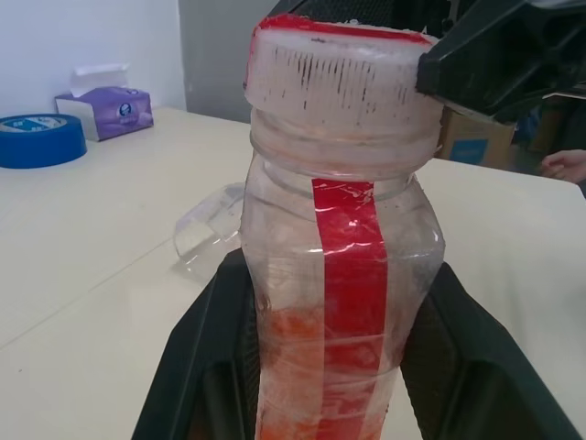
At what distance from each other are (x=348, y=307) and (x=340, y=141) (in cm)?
2.9

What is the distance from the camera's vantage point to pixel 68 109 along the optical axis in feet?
1.928

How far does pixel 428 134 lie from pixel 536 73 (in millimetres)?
22

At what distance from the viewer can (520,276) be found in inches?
12.49

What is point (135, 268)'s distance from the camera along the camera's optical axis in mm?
305

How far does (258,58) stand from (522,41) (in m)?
0.045

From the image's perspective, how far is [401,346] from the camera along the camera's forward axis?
7.3 cm

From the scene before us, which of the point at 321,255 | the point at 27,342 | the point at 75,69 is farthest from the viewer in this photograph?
the point at 75,69

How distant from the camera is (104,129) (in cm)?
58.8

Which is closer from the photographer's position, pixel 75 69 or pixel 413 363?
pixel 413 363

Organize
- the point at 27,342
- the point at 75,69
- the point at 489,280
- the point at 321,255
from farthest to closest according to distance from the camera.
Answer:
the point at 75,69, the point at 489,280, the point at 27,342, the point at 321,255

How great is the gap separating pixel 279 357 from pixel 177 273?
246 millimetres

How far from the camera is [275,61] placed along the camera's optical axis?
0.061 metres

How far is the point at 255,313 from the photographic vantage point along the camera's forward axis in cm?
7.1

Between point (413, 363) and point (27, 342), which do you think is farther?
point (27, 342)

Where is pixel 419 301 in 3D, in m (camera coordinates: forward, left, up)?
(0.068, -0.024, -0.015)

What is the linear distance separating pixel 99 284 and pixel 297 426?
0.838ft

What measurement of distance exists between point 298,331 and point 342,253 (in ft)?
0.062

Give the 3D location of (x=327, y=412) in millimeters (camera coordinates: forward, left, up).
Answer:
(79, -7, -42)

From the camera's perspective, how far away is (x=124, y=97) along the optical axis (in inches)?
24.08

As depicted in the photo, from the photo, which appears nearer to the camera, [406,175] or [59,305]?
[406,175]

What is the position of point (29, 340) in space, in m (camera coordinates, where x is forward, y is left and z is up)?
(0.234, 0.173, -0.079)

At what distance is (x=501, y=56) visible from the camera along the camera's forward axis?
0.197ft
